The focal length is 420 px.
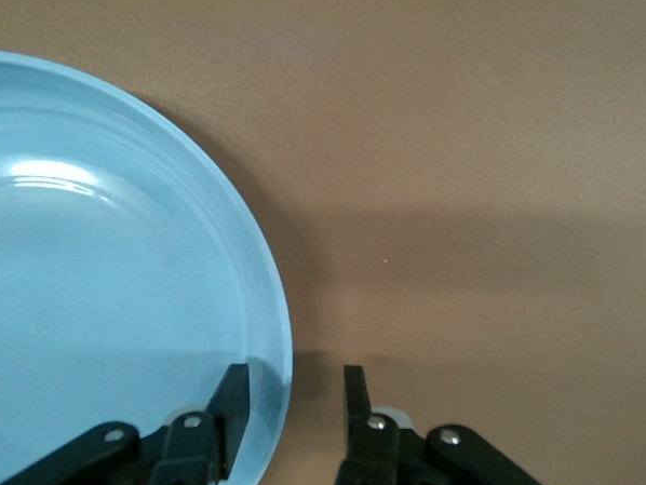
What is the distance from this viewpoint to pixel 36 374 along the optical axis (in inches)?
6.60

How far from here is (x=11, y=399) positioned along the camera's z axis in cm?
16.9

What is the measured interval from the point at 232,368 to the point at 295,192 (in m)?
0.070

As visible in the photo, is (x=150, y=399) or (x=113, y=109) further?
(x=150, y=399)

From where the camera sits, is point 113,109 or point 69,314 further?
point 69,314

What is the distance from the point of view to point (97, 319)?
16.5 cm

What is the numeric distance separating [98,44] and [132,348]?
11.6 centimetres

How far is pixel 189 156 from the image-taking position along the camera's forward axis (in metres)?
0.139

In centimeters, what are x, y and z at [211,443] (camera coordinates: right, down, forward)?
(-2.9, 5.3, 11.0)

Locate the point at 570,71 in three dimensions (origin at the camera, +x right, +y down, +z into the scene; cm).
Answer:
(9.5, -6.5, 15.7)

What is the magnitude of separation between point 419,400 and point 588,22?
16.2cm

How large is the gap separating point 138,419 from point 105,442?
0.071m

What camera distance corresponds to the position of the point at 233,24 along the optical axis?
152mm

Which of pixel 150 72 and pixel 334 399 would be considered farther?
pixel 334 399

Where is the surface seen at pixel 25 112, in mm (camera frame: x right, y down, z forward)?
(-105, -46, 146)

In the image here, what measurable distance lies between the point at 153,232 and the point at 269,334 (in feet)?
0.192

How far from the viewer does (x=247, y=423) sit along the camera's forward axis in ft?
0.535

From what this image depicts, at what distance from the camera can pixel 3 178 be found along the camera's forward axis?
0.155 m

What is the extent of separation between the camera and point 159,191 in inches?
6.10

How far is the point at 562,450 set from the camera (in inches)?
7.12

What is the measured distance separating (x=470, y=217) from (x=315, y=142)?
67 millimetres
